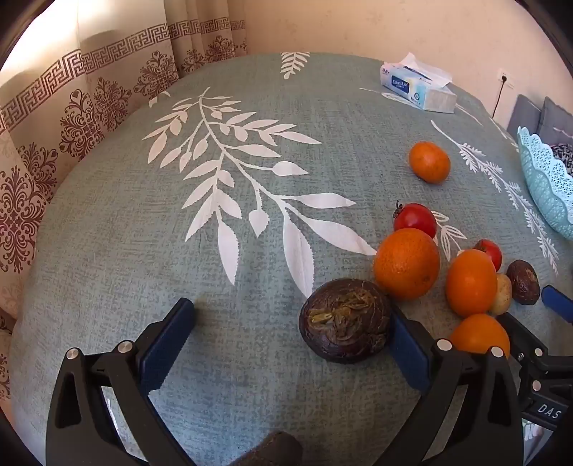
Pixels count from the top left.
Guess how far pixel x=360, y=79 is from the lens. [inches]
~12.5 inches

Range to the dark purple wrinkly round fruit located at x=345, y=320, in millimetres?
~84 millimetres

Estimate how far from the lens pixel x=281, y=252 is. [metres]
~0.130 metres

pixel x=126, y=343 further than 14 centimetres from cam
no

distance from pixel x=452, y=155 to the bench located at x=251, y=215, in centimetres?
~23.9 centimetres

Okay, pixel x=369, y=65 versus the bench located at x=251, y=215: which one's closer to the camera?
the bench located at x=251, y=215

